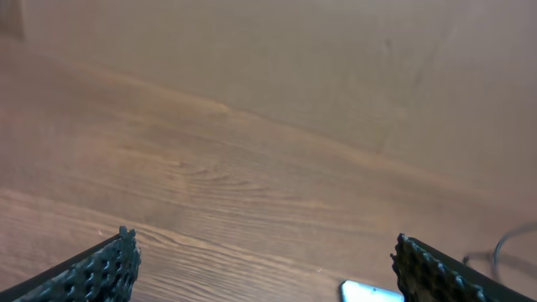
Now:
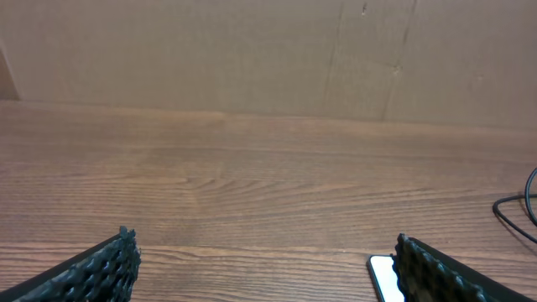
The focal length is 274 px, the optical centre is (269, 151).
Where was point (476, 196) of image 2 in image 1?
[449, 246]
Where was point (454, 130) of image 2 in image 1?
[441, 178]
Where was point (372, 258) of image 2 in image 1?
[346, 283]
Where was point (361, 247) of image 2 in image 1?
[336, 269]
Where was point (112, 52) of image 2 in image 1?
[133, 19]
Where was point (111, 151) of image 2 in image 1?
[109, 117]
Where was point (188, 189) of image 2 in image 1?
[179, 173]
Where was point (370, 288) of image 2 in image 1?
out of view
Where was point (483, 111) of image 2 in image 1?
[471, 167]
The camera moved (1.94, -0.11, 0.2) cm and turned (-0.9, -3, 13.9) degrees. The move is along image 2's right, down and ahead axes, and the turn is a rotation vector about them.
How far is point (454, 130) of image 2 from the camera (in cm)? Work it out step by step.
Same point in image 1: (441, 178)
Lens distortion: small
Corrected for the turn = (441, 178) rotated by (0.9, 3, -13.9) degrees = (463, 129)
Shift in x = 463 - 454 = 9 px, too small to triangulate
Estimated depth ≈ 61.8 cm
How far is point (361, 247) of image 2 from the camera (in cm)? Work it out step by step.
Same point in image 1: (336, 269)
Lens distortion: small
Corrected for the turn = (336, 269) rotated by (0.9, 3, -13.9) degrees = (377, 244)
Shift in x = 377 - 361 = 16 px
Pixels from centre = 377 - 269 = 108 px
Depth = (focal length * move right - pixels from centre * move ahead) / shift = (274 * 1.94 - 108 * 0.2) / 16 = (531.56 - 21.6) / 16 = 509.96 / 16 = 31.9 cm
